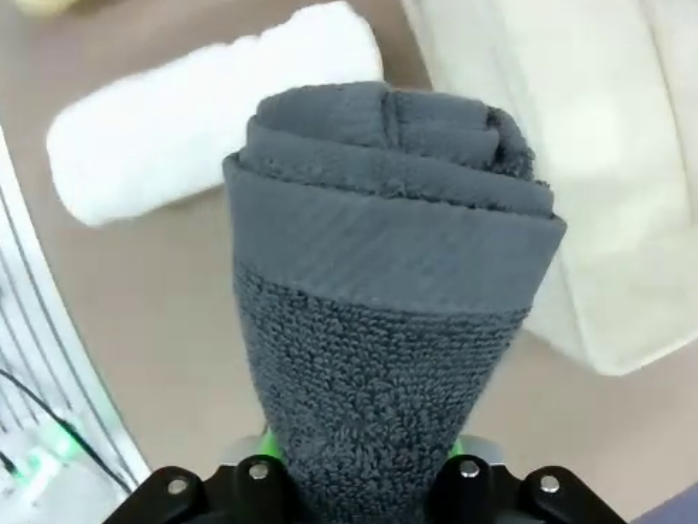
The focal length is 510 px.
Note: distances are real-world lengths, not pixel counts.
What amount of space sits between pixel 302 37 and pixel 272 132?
196 millimetres

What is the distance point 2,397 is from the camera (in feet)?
1.655

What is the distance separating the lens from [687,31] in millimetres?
316

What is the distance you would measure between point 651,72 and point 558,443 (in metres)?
0.335

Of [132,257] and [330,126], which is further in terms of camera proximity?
[132,257]

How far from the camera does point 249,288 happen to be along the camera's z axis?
106mm

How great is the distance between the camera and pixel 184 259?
358mm

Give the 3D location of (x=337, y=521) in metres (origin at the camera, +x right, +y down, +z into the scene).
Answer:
(-0.003, 0.064, 0.116)

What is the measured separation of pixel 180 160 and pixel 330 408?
213 millimetres

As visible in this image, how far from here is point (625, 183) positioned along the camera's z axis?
37.1 cm

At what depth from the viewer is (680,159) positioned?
0.370m

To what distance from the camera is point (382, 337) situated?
0.098m

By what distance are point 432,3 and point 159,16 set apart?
191 millimetres

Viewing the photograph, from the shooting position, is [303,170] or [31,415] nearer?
[303,170]

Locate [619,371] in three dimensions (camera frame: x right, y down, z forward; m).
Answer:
(0.156, 0.063, 0.264)

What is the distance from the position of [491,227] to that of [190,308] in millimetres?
308

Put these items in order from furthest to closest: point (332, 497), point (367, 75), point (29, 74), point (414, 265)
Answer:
point (29, 74)
point (367, 75)
point (332, 497)
point (414, 265)

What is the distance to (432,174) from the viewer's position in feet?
0.309

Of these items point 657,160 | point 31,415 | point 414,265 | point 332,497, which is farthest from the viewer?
point 31,415

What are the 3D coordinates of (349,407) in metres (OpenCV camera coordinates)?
(0.000, 0.030, 0.105)

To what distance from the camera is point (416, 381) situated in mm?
103

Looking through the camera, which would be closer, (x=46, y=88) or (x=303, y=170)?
(x=303, y=170)
